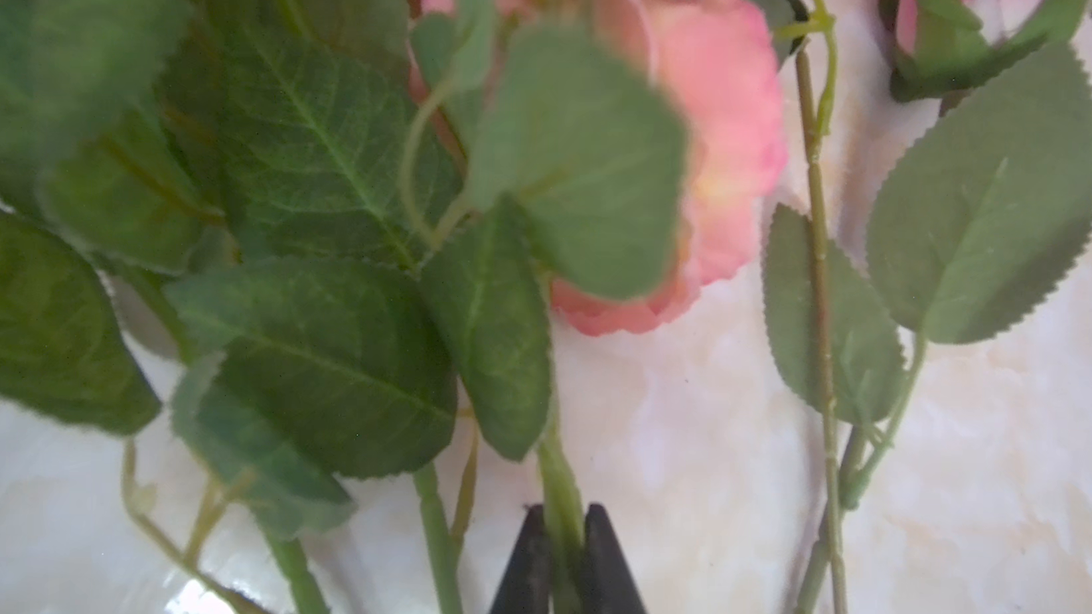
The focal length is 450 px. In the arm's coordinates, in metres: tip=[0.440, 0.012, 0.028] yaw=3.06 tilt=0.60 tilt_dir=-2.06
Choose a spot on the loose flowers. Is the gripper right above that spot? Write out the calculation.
Loose flowers: at (720, 154)
Going straight down, the gripper lands at: (548, 496)
Error right in the image ~ 0.016 m
Error up in the image ~ 0.065 m
Image right, in the arm's axes = (cos(yaw), sin(yaw)) = (cos(3.06), sin(3.06)) = (-0.997, 0.082)
Image up, in the arm's axes = (-sin(yaw), cos(yaw)) = (-0.082, -0.997)
Move = error right * image right + error up * image up = 0.016 * (-0.997, 0.082) + 0.065 * (-0.082, -0.997) = (-0.021, -0.063) m
New position = tip + move = (0.440, 0.012) + (-0.021, -0.063) = (0.419, -0.051) m
Distance to move = sqrt((-0.021)**2 + (-0.063)**2) = 0.066 m
Lined up (within 0.02 m)? 0.066 >= 0.02, so no
